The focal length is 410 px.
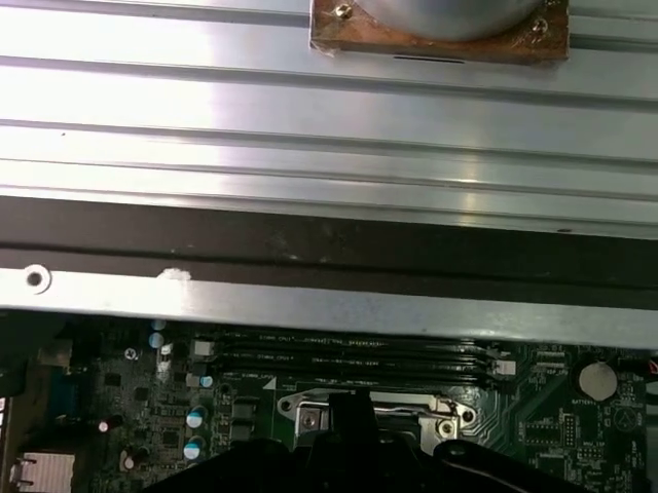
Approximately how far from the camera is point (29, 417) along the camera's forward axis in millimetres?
183

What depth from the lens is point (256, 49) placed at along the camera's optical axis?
25.1cm

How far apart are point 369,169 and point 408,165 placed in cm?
2.4

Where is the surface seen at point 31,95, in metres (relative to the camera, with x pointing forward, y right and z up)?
(0.243, -0.178, 0.094)

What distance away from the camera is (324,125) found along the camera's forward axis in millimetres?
250

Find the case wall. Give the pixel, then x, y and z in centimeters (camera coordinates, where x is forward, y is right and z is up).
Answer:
[309, 248], at (6.6, -0.3, 0.0)

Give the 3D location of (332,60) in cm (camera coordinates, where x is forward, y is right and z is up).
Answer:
(25.1, 0.4, 11.8)

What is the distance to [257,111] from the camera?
0.25m

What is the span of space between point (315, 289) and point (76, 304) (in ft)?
0.13

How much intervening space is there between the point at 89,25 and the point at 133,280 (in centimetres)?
25.8

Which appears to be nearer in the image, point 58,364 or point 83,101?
point 58,364

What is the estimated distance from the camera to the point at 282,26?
0.25 metres

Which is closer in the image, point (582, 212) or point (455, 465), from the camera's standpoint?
point (455, 465)

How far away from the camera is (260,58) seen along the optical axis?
251mm

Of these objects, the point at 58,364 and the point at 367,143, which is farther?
the point at 367,143

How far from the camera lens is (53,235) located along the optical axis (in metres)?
0.07

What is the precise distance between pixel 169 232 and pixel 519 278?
5.8 cm

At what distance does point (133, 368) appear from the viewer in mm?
209
